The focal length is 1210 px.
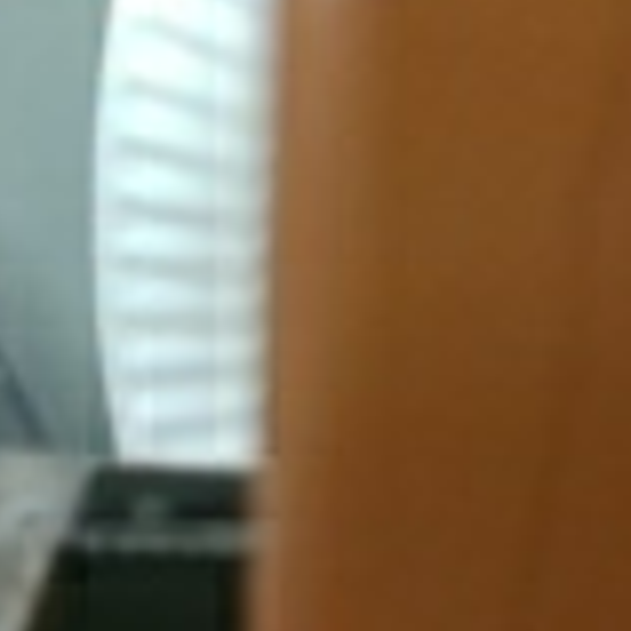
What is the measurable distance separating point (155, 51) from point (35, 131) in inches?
2.31

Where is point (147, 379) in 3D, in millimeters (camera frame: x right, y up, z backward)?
(-27, -10, -193)

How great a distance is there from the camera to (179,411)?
0.191m

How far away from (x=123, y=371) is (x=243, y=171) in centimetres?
3.8

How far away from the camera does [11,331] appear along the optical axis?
9.66 inches

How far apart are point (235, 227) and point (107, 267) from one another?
0.023 m

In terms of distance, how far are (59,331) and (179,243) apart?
0.057m

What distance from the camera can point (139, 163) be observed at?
0.616 feet

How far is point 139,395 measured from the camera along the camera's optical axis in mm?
193

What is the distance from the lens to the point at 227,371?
0.617 feet

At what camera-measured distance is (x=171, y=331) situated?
190mm

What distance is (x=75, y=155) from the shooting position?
0.741 feet

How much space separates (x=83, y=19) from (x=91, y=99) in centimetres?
1.4

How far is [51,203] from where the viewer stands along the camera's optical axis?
23.2 cm

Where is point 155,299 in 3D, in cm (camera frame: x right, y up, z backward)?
(-2.5, 0.2, -19.1)

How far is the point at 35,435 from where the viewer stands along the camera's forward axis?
0.794 feet

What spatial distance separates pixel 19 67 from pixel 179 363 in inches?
3.04

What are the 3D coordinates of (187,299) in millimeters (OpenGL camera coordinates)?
(-20, 2, -189)
